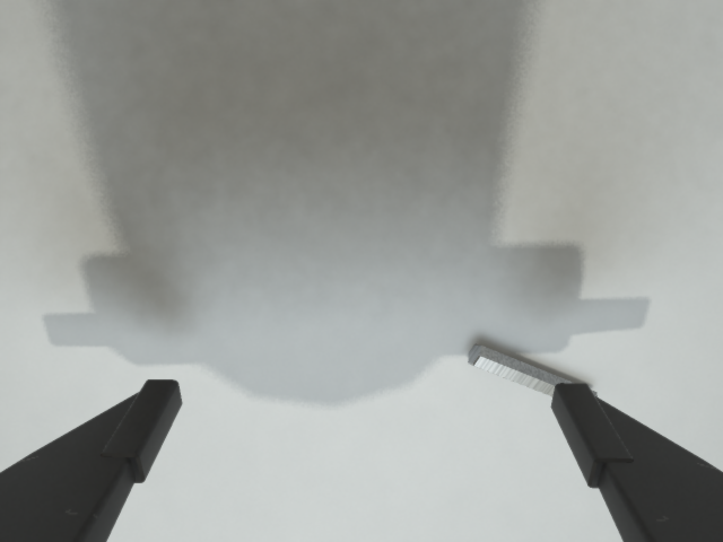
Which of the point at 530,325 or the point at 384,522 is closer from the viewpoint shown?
the point at 530,325

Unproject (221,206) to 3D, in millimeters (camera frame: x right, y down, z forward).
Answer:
(-32, -15, 119)

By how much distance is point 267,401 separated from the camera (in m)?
0.14

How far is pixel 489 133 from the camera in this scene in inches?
4.53

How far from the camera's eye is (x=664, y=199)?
0.406 ft

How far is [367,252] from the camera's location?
4.97 inches

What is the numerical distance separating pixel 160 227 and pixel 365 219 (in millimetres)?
47

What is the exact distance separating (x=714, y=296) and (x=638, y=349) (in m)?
0.02

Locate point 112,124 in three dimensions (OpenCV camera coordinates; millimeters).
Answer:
(-52, -31, 110)

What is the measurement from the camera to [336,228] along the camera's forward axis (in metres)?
0.12

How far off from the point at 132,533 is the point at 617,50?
18.8 cm

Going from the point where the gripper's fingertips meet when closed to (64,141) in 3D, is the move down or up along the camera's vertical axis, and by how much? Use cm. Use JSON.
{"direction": "up", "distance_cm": 5.5}

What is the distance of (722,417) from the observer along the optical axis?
0.510ft

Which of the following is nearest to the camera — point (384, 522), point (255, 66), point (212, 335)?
point (255, 66)

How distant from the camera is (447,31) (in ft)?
0.35

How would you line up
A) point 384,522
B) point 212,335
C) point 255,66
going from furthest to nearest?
point 384,522, point 212,335, point 255,66

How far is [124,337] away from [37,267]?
26 millimetres

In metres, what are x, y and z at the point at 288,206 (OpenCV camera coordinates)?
(-0.017, -0.015, 0.120)

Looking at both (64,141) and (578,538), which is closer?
(64,141)

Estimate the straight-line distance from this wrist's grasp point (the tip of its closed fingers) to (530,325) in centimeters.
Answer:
4.9

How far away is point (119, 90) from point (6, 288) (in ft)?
0.19

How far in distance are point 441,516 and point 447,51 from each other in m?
0.14

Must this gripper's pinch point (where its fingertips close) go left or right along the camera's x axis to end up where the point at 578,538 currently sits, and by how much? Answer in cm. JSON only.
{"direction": "right", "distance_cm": 7.2}

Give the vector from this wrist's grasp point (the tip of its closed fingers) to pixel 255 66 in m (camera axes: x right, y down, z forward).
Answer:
(-0.023, -0.070, -0.012)

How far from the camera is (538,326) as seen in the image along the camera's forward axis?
5.44 inches

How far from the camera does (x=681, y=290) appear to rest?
0.444 ft
